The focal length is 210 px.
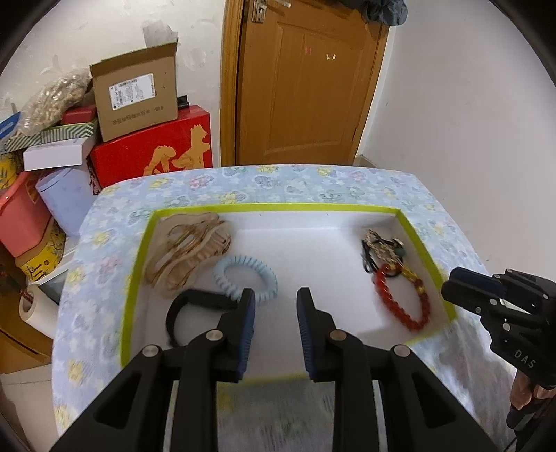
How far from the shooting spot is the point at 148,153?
1.738ft

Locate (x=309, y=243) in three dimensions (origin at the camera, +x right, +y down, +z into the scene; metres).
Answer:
(0.035, 0.005, 0.219)

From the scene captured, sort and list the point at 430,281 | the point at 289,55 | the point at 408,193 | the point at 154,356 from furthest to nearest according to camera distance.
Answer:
1. the point at 289,55
2. the point at 408,193
3. the point at 430,281
4. the point at 154,356

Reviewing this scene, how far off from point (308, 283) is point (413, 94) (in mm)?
1310

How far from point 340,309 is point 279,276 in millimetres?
62

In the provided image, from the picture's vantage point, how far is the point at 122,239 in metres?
0.197

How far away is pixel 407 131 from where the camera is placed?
38.28 inches

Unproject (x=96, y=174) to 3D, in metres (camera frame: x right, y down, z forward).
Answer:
(-0.543, -0.196, 0.458)

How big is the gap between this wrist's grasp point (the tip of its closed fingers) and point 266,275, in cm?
5.5

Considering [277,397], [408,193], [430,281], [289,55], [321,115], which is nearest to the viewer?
[277,397]

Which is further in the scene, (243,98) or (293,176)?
(243,98)

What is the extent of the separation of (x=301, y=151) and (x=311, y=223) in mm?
937

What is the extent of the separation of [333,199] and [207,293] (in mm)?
203

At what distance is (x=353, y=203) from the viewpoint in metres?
0.278

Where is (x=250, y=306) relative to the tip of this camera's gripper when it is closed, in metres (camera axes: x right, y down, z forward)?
(-0.012, -0.001, -0.028)

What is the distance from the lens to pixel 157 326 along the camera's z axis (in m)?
0.144

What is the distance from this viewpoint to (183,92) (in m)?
0.582

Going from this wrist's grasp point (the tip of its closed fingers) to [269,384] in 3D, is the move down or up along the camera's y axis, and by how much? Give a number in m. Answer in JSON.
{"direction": "down", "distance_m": 0.070}

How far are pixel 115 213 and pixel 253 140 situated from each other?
2.480 feet

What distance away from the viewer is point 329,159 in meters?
1.212

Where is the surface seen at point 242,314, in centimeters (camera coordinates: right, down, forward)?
(-1.5, 3.5, 9.3)

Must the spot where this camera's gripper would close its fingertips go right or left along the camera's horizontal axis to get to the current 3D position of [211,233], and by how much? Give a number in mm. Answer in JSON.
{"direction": "left", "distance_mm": 51}

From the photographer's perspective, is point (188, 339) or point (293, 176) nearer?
point (188, 339)

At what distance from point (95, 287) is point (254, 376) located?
0.175 metres

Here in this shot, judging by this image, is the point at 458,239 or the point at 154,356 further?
the point at 458,239

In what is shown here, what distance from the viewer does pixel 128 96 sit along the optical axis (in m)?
0.378

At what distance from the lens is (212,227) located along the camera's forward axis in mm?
168
